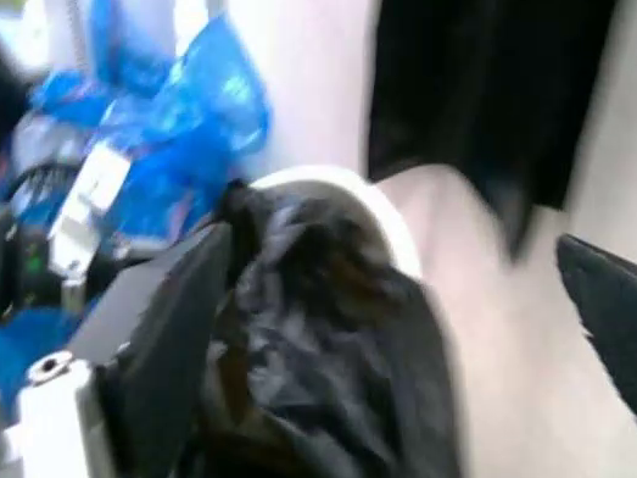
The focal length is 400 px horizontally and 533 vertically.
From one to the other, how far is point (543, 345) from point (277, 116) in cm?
50.3

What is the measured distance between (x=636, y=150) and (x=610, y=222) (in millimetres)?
52

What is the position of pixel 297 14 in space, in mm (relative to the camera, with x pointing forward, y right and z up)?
(610, -32, 259)

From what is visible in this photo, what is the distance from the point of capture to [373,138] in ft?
1.593

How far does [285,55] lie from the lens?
65.5 cm

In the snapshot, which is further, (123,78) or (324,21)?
(123,78)

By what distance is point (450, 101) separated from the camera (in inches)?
15.95

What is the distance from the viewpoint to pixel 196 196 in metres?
0.756

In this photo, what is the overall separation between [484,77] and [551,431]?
0.303 meters

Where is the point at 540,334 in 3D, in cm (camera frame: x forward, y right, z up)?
(41.8, 24.1, -7.8)

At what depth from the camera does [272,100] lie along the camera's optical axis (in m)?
0.718

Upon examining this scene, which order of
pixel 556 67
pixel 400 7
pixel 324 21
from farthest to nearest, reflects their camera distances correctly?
1. pixel 324 21
2. pixel 400 7
3. pixel 556 67

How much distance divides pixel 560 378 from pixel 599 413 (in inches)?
1.63

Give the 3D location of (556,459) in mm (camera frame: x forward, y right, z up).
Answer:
(433, 269, -187)

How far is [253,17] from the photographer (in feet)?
2.312

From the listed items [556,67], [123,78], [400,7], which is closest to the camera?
[556,67]

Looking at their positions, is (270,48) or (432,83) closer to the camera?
(432,83)

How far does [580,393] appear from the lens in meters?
0.396

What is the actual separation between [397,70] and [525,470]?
387 millimetres

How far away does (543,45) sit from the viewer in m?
0.282

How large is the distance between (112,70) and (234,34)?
0.431 metres

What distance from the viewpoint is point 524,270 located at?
1.372 feet

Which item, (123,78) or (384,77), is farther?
(123,78)
